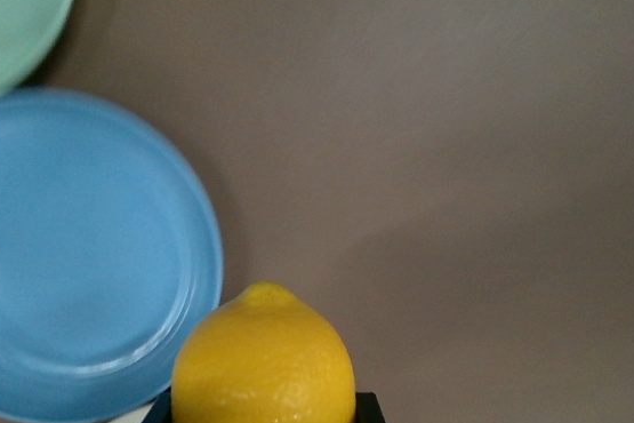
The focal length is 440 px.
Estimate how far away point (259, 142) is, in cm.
27.8
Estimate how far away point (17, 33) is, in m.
0.257
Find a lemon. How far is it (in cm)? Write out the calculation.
Position in the image: (264, 376)
Edge pixels: (173, 405), (354, 400)
Size in pixels = sqrt((354 - 173)**2 + (405 - 400)**2) = 181 px
True size ~ 5.8 cm
Distance = focal length * true size / size in pixels = 440 * 5.8 / 181 = 14.1 cm
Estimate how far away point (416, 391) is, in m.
0.306
